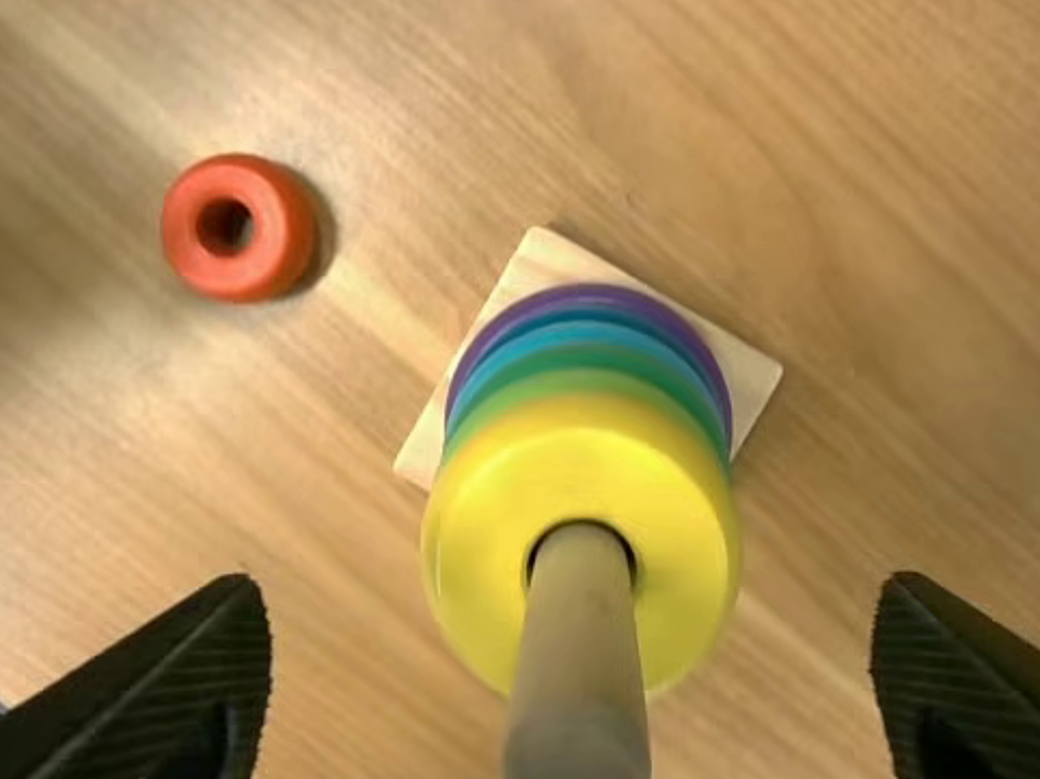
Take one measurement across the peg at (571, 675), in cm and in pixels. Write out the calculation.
Physical size ≈ 1.5 cm
Opposite edges: (516, 675), (639, 675)
Size in the image = 639 − 516 = 123 px
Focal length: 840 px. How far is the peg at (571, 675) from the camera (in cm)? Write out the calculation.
Depth = focal length × physical size / size in the image = 840 × 1.5 / 123 = 10.2 cm
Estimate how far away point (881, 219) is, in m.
0.254
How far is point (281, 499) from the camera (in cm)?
26.6
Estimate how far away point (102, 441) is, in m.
0.265
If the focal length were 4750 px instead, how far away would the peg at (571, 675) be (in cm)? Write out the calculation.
Depth = focal length × physical size / size in the image = 4750 × 1.5 / 123 = 57.9 cm
